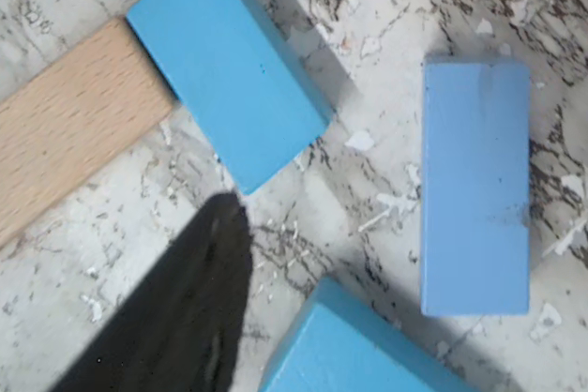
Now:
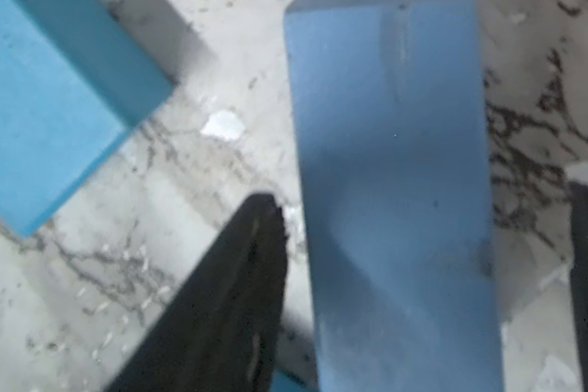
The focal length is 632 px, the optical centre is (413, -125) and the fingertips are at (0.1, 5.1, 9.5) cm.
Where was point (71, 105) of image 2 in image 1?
[290, 113]
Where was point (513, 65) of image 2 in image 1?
[536, 113]
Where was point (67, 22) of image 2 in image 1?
[292, 63]
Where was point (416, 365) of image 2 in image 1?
[478, 299]
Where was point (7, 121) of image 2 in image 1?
[248, 119]
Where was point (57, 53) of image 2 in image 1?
[292, 79]
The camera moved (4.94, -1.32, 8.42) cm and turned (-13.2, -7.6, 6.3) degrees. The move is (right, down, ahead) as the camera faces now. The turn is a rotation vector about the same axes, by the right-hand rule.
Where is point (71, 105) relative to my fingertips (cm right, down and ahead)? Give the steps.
In image 1: (290, 113)
Lens distortion: small
Without the rotation = (290, 113) rotated by (13.2, 7.6, -6.3) degrees = (397, -38)
Parallax in x = 397 - 71 = 326 px
Pixels from centre = 397 - 413 = -16 px
Depth = (focal length · move right - pixels from centre · move ahead) / parallax = (632 · 4.94 - (-16) · 8.42) / 326 = (3122.08 - (-134.72)) / 326 = 3256.8 / 326 = 10.0 cm
Right of the camera ≈ -5.4 cm
Down from the camera ≈ 3.4 cm
Offset = (right, down, depth) - fingertips = (-5.4, 3.4, 10.0) - (0.1, 5.1, 9.5) = (-5.5, -1.7, 0.5) cm
If I closed now, would that point be between the fingertips? no
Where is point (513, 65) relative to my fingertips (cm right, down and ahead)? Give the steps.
In image 1: (536, 113)
Lens distortion: small
Without the rotation = (536, 113) rotated by (13.2, 7.6, -6.3) degrees = (634, -56)
Parallax in x = 634 - 513 = 121 px
Pixels from centre = 634 - 413 = 221 px
Depth = (focal length · move right - pixels from centre · move ahead) / parallax = (632 · 4.94 - 221 · 8.42) / 121 = (3122.08 - 1860.82) / 121 = 1261.26 / 121 = 10.4 cm
Right of the camera ≈ 1.6 cm
Down from the camera ≈ 2.9 cm
Offset = (right, down, depth) - fingertips = (1.6, 2.9, 10.4) - (0.1, 5.1, 9.5) = (1.5, -2.2, 0.9) cm
If I closed now, would that point be between the fingertips? no
